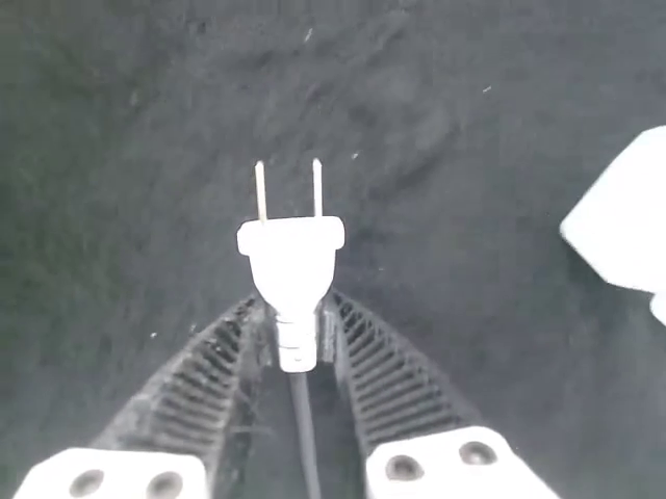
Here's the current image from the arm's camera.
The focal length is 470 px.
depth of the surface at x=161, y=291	0.14 m
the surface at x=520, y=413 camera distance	0.16 m
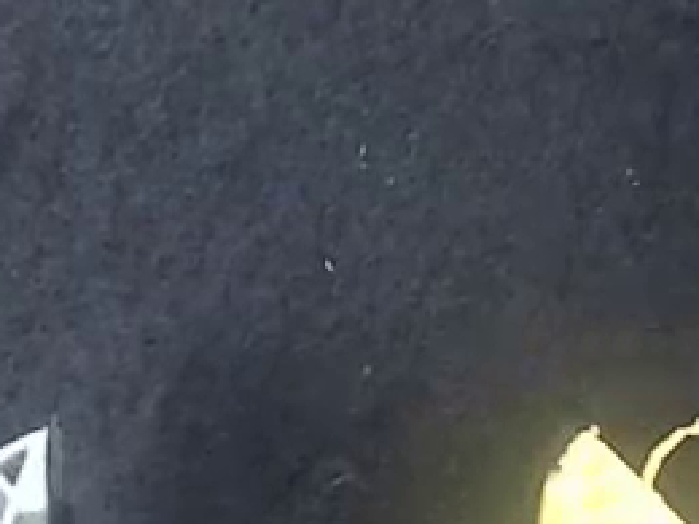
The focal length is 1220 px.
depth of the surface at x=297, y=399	0.15 m
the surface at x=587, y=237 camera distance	0.15 m
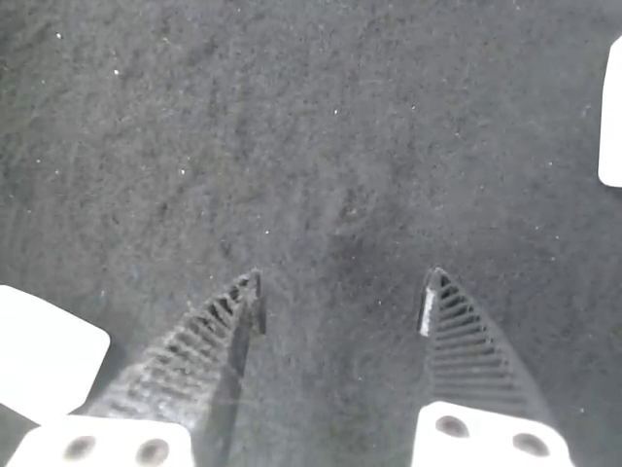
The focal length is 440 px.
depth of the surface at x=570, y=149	0.14 m
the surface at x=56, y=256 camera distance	0.16 m
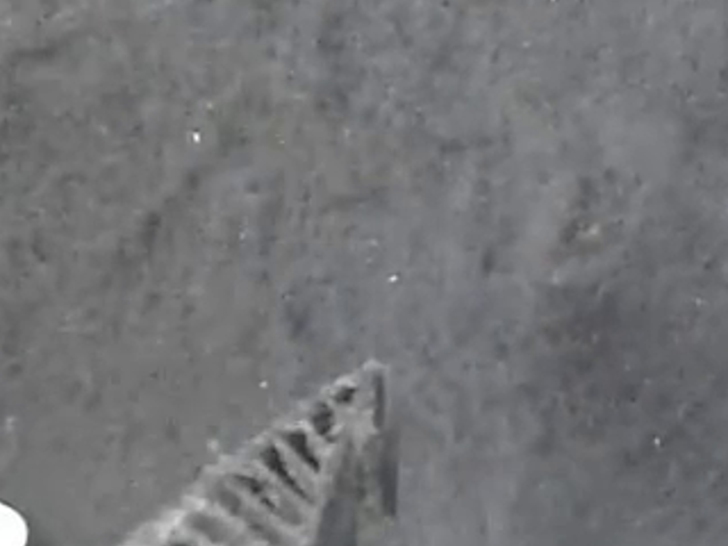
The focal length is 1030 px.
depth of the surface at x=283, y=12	0.16 m
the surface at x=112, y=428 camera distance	0.17 m
